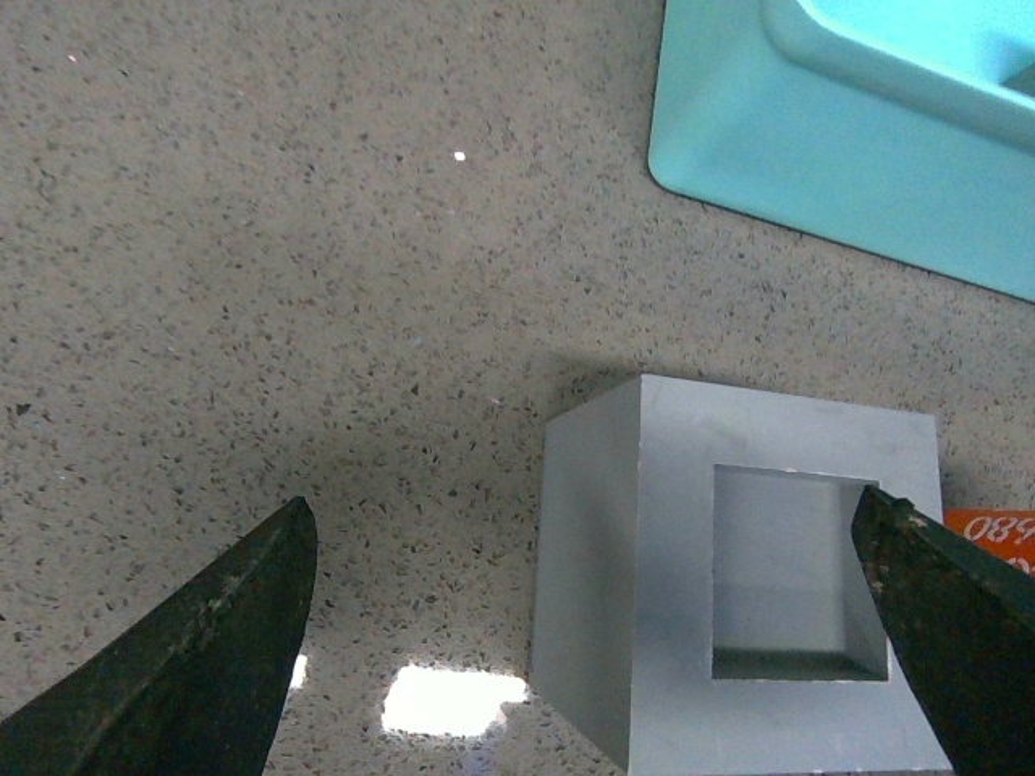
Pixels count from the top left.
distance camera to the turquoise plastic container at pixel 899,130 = 0.196 meters
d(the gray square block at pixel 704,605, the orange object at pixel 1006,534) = 0.146 meters
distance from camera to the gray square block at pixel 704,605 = 0.148 meters
